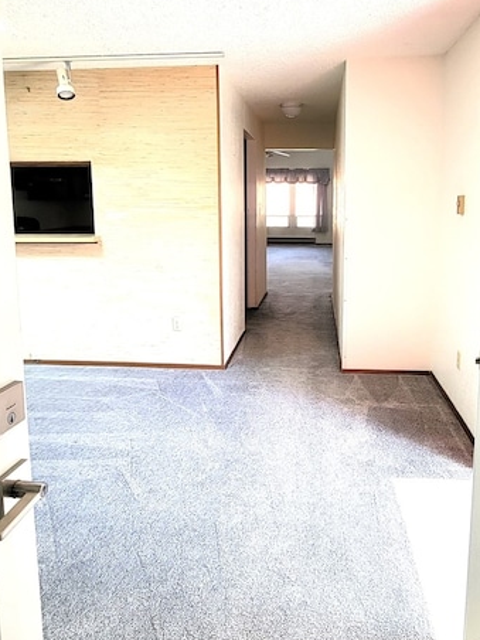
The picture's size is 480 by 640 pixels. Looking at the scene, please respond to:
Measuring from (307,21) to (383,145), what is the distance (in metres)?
1.19

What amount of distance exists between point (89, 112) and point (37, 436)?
255 cm

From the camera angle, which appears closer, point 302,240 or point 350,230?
point 350,230

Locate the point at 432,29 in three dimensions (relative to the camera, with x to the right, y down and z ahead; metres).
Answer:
(1.25, -1.89, 2.45)

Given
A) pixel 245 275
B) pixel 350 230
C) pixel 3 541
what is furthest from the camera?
pixel 245 275

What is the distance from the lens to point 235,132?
161 inches

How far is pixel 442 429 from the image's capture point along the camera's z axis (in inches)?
113

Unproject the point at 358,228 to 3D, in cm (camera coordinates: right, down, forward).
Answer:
(101, -79, 344)

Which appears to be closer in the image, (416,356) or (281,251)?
(416,356)

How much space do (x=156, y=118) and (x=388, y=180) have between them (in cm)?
200

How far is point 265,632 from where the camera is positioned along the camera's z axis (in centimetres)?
165

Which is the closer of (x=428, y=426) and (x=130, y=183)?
(x=428, y=426)

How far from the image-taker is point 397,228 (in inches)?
133

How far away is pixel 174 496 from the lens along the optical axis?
242cm

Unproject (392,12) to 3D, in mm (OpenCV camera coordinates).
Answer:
(895, -1802, 2217)

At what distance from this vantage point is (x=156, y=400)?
11.6ft

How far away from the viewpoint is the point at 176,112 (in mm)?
3484

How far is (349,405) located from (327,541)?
135 cm

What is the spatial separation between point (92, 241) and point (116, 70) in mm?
1449

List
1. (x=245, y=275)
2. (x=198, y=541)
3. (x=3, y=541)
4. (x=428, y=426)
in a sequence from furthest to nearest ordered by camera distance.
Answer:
(x=245, y=275) > (x=428, y=426) > (x=198, y=541) > (x=3, y=541)

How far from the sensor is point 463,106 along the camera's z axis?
259 centimetres

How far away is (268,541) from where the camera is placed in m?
2.06

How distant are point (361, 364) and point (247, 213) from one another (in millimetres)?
2355
